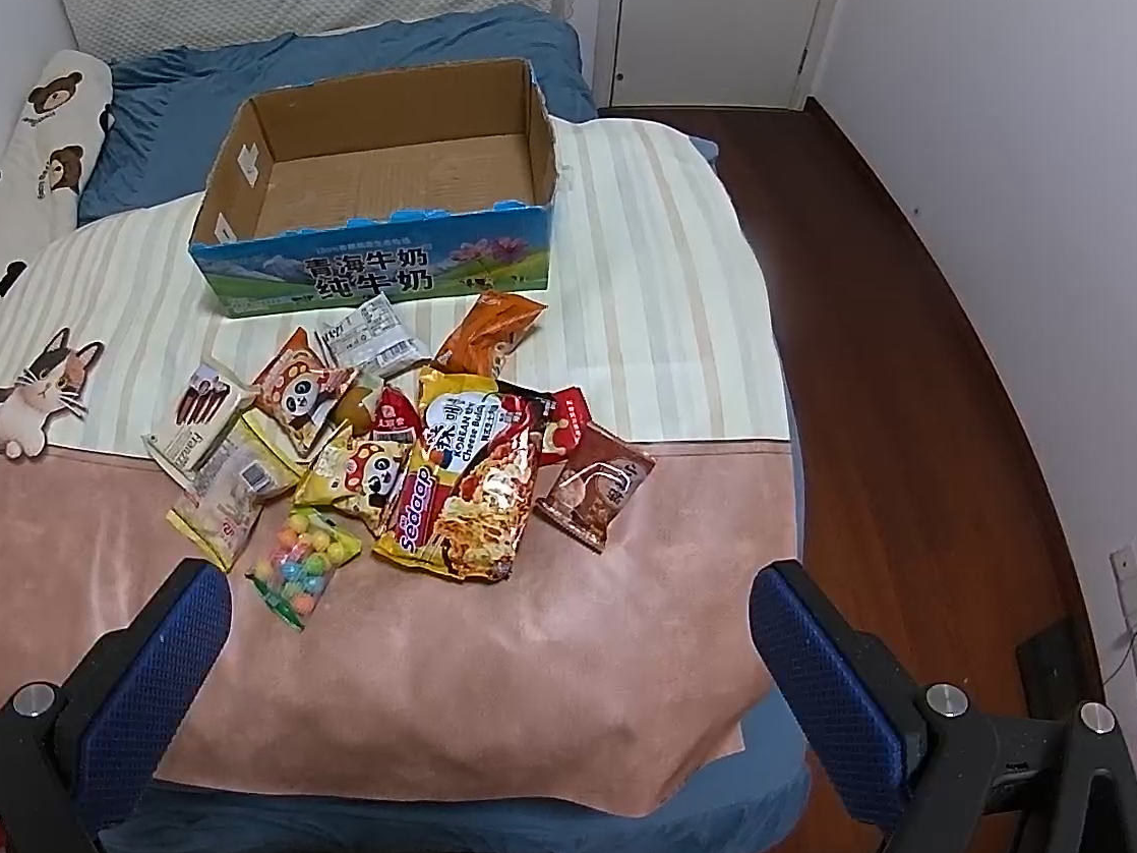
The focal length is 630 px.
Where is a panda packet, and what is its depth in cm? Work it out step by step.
Location: (354, 475)
Endpoints: (338, 511), (365, 438)
Span in the image = √((365 - 338)² + (511 - 438)²) = 78 px
Real span ≈ 6.5 cm
Distance from the camera = focal length · real span / span in the image = 630 · 6.5 / 78 = 52.5 cm
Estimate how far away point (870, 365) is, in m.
1.472
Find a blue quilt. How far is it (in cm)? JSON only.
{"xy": [174, 108], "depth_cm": 142.0}
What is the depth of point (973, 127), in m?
1.277
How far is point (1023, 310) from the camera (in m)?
1.244
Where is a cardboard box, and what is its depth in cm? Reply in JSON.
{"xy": [400, 181], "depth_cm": 68.0}
